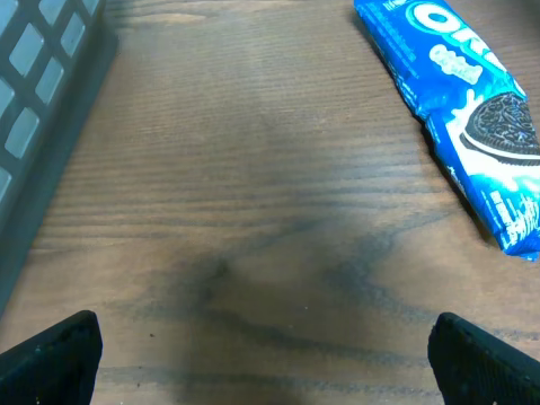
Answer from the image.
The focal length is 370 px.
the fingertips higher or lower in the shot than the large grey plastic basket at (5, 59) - lower
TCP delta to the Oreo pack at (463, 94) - right by 0.11 metres, up by 0.04 metres, forward by 0.13 metres
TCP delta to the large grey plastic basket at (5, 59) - left by 0.12 metres, up by 0.06 metres, forward by 0.11 metres
